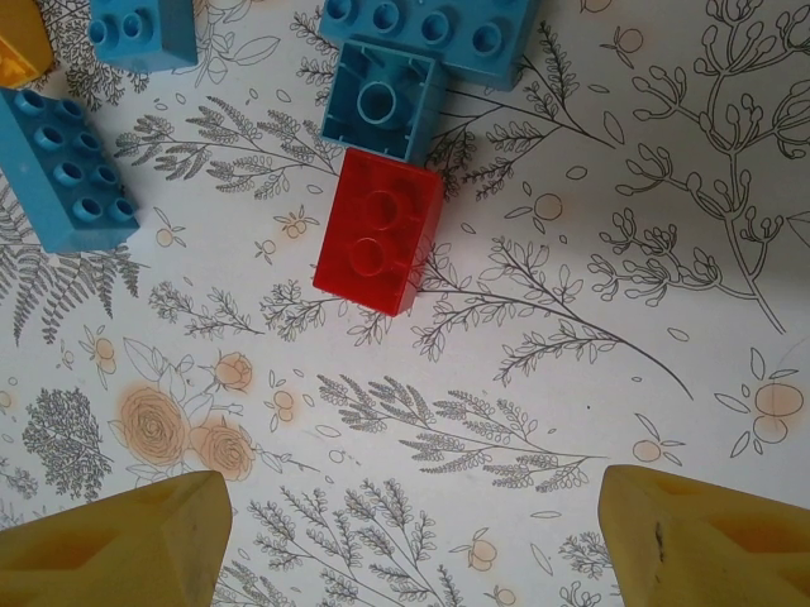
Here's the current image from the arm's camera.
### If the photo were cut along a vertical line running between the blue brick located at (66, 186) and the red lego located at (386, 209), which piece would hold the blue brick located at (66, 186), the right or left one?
Left

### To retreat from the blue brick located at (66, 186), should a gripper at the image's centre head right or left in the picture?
Right

